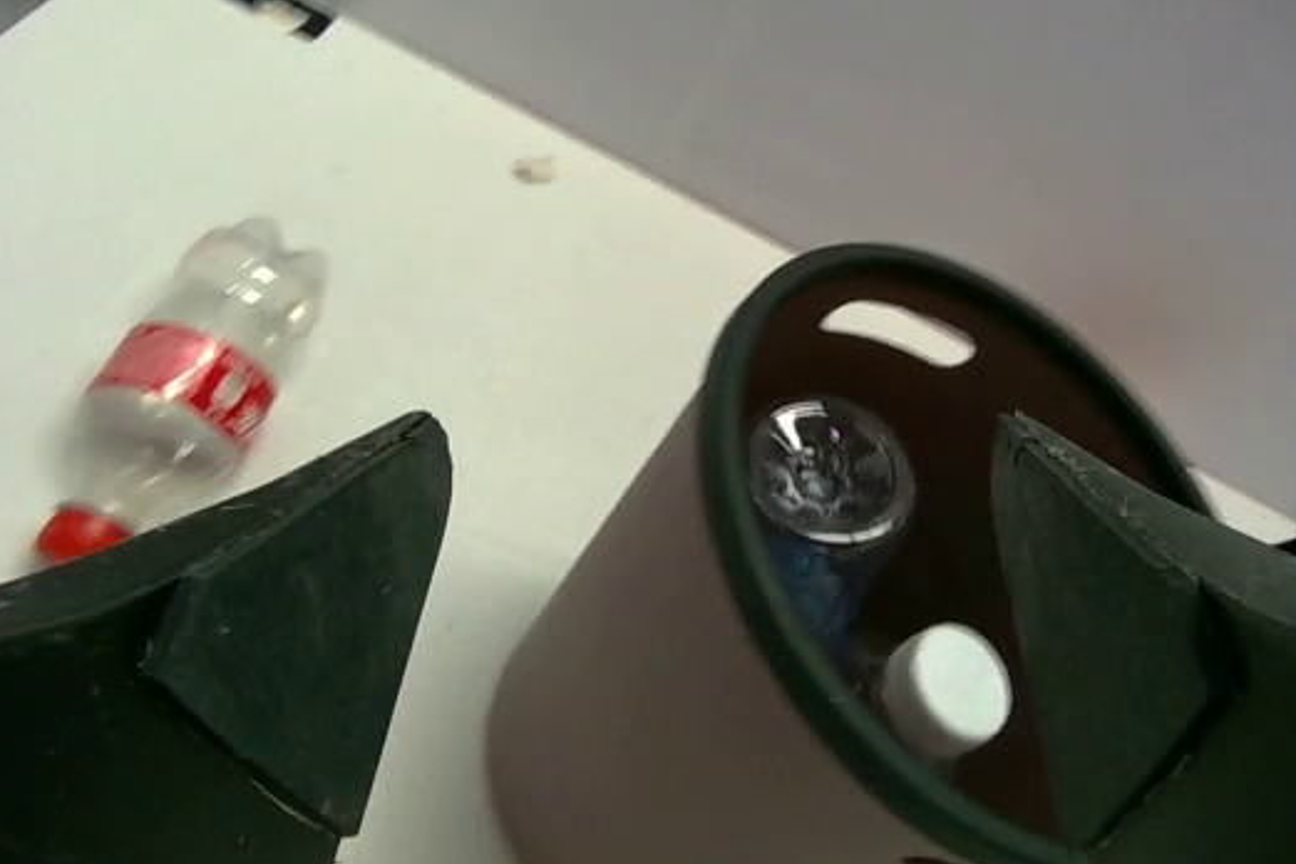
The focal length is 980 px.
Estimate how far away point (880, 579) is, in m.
0.408
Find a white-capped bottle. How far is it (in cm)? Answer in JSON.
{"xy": [947, 686], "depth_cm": 25.5}
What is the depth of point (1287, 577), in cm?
8.5
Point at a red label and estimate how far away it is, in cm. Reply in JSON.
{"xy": [172, 388], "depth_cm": 37.7}
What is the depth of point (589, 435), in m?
0.529
